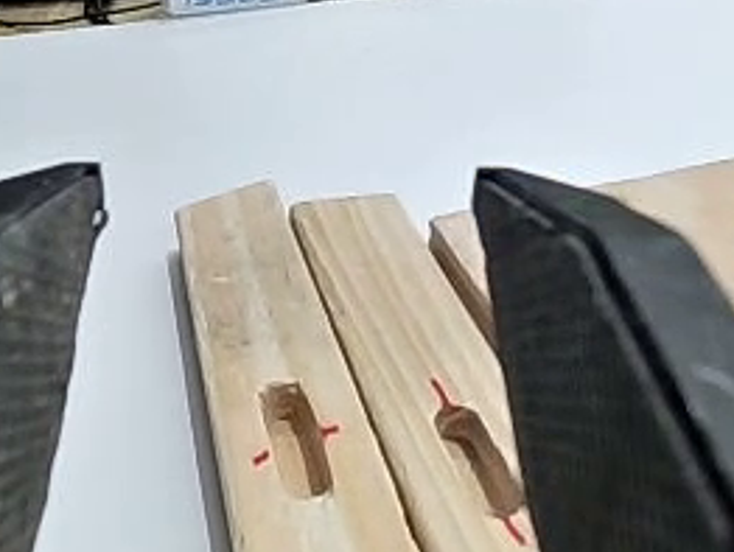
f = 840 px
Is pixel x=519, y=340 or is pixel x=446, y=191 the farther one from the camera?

Pixel x=446, y=191

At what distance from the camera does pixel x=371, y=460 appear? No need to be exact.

190 mm

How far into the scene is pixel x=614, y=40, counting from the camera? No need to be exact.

408 mm

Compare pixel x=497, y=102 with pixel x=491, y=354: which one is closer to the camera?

Pixel x=491, y=354

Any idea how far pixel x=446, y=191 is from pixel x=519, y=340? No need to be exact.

222 mm

